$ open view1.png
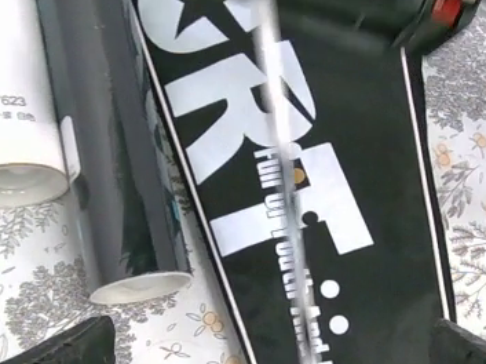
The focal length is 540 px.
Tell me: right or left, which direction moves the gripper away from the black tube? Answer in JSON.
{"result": "right"}
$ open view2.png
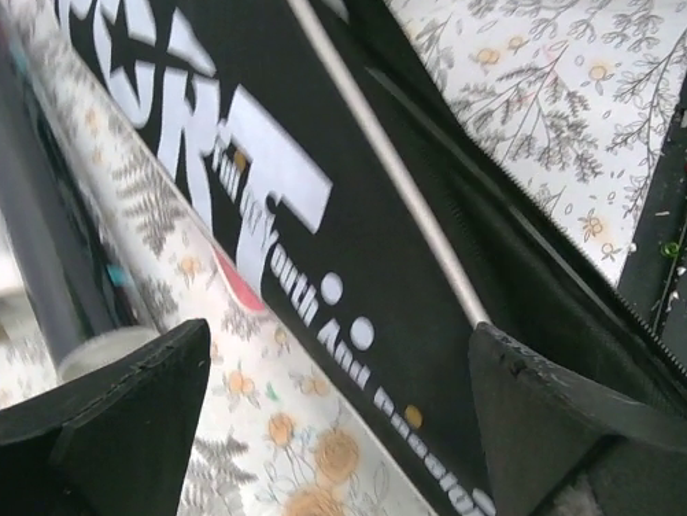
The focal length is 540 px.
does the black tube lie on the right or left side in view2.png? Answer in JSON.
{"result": "left"}
